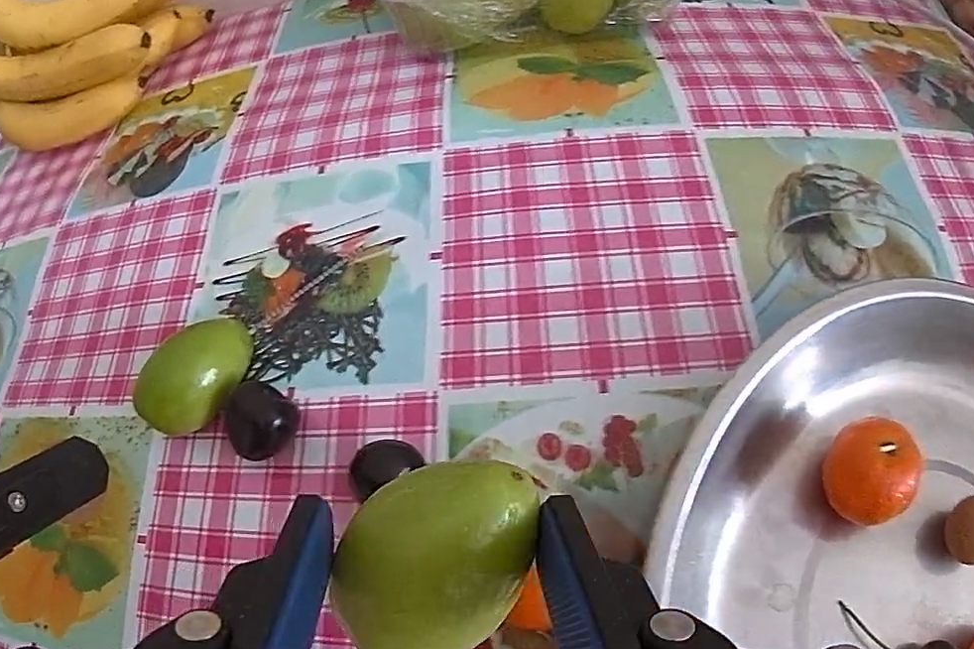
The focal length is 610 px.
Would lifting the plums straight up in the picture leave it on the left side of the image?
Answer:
Yes
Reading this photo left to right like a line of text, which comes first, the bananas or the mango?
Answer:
The bananas
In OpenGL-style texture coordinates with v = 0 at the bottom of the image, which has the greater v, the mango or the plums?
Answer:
The plums
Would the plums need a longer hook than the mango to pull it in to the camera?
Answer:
Yes
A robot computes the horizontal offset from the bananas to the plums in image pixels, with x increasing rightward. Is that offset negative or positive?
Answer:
Positive
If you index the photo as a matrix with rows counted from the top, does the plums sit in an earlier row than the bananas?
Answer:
No
